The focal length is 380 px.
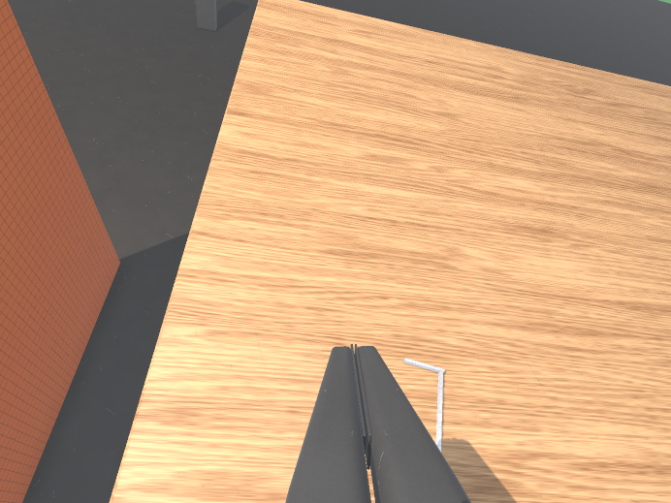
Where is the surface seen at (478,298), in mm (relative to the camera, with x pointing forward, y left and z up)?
(292, -108, -35)

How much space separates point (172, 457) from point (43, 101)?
70.9cm

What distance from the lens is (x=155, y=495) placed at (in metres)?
0.183

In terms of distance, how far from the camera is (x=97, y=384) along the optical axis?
0.888 metres

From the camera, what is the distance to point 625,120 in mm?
519

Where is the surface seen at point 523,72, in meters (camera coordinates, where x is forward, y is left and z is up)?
(0.540, -0.264, 0.252)

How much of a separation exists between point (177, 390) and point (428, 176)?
0.274m

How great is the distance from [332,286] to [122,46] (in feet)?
6.239

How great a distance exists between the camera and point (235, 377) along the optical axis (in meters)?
0.222

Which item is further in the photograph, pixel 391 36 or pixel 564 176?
pixel 391 36

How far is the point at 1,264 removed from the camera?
596 mm

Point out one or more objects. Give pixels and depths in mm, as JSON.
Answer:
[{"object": "hex key", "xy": [439, 395], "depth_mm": 238}]

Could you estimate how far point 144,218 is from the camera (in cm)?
117.4

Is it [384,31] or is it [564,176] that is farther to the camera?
[384,31]

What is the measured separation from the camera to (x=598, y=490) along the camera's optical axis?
0.749 feet

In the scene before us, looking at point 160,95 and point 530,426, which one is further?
point 160,95

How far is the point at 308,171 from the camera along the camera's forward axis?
334mm

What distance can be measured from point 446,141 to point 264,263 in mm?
247
